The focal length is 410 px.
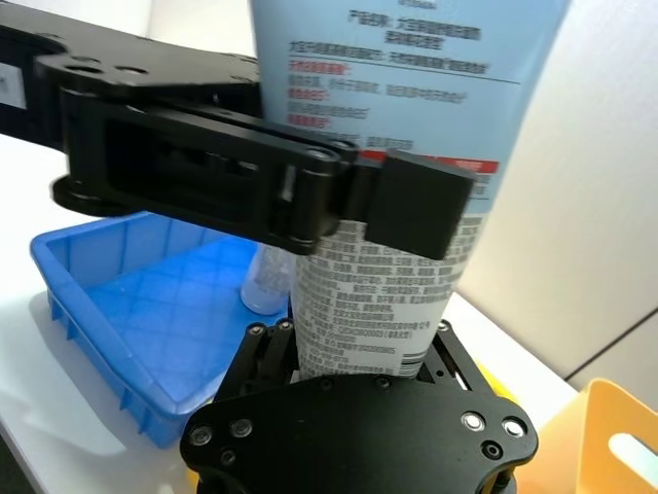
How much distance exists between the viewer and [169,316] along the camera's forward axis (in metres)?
0.352

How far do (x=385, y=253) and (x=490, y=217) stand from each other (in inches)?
17.77

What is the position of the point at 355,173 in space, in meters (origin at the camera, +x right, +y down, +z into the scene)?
(0.004, -0.013, 0.071)

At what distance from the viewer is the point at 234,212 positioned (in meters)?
0.072

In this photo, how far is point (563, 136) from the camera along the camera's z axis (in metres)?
0.419

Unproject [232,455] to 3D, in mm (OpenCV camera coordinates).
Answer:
(-25, 54, 103)

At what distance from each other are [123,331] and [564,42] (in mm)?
491

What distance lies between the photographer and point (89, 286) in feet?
1.093

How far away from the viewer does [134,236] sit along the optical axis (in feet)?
1.139

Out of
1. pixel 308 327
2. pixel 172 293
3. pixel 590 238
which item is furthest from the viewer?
pixel 590 238

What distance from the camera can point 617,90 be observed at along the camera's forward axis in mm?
384

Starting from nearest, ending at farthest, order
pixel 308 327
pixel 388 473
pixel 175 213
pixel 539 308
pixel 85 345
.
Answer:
pixel 175 213 → pixel 388 473 → pixel 308 327 → pixel 85 345 → pixel 539 308

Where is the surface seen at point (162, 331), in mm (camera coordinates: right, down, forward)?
(-141, 73, 339)

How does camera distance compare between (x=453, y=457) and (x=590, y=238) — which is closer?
(x=453, y=457)

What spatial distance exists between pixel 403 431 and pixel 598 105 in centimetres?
42.1

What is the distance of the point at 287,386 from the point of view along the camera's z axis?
0.120 metres

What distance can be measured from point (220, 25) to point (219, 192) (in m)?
0.715

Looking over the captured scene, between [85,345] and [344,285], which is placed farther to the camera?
[85,345]

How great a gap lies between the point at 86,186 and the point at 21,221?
37.8cm

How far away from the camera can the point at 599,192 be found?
0.415m

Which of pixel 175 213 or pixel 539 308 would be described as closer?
pixel 175 213

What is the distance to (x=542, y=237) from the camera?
463 millimetres

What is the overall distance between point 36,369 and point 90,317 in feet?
0.232
